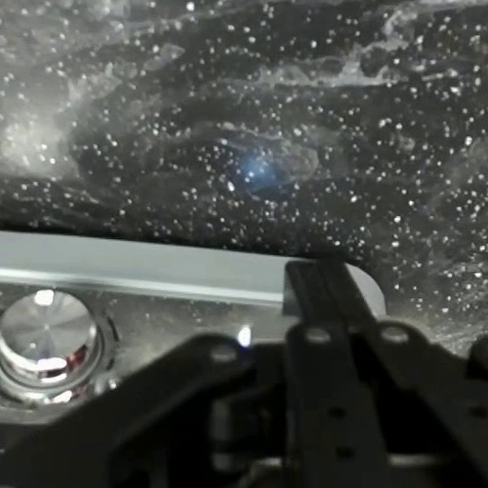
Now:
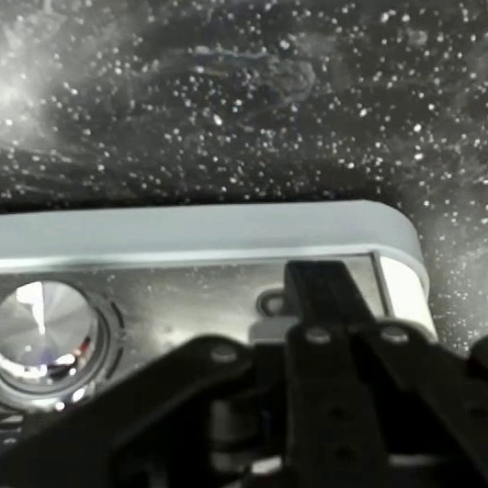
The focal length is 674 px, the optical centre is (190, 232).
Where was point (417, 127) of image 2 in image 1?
[397, 218]
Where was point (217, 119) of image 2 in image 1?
[230, 186]
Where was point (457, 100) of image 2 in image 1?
[432, 201]
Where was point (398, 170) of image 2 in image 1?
[376, 253]
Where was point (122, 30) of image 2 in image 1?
[166, 100]
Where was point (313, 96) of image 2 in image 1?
[314, 178]
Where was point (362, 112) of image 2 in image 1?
[353, 198]
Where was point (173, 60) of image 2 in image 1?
[203, 130]
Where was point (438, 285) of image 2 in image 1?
hidden
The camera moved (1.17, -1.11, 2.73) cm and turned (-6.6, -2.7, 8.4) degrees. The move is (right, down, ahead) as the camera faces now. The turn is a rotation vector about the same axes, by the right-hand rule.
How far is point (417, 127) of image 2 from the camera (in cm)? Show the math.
Match in image 1: (397, 218)
Lens distortion: small
Corrected for the turn = (397, 218) rotated by (6.6, 2.7, -8.4) degrees = (425, 106)
Disparity in y = 106 - 127 = -21 px
Pixels from centre = 106 - 232 = -126 px
Depth = (focal length * move down - pixels from centre * move ahead) / disparity = (674 * (-1.11) - (-126) * 2.73) / (-21) = (-748.14 - (-343.98)) / (-21) = -404.16 / (-21) = 19.2 cm
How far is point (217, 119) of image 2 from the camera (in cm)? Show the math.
Match in image 1: (230, 186)
Lens distortion: small
Corrected for the turn = (230, 186) rotated by (6.6, 2.7, -8.4) degrees = (250, 99)
Disparity in x = 250 - 217 = 33 px
Pixels from centre = 250 - 190 = 60 px
Depth = (focal length * move right - pixels from centre * move ahead) / disparity = (674 * 1.17 - 60 * 2.73) / 33 = (788.58 - 163.8) / 33 = 624.78 / 33 = 18.9 cm
